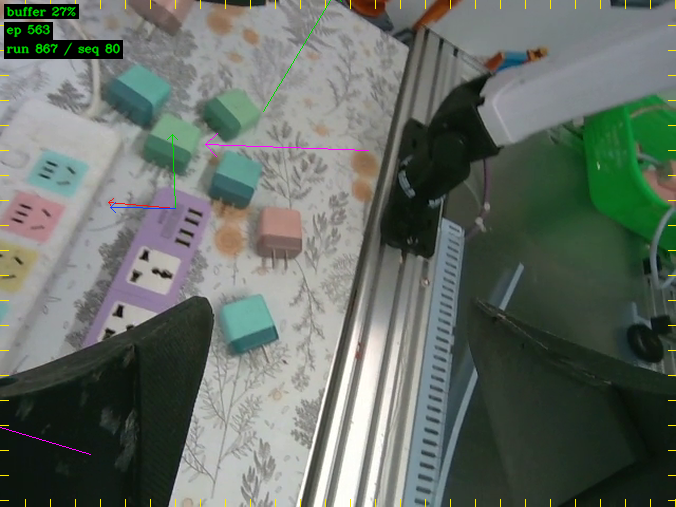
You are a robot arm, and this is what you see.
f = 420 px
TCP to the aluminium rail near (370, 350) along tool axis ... 4.8 inches
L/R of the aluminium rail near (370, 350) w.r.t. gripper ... right
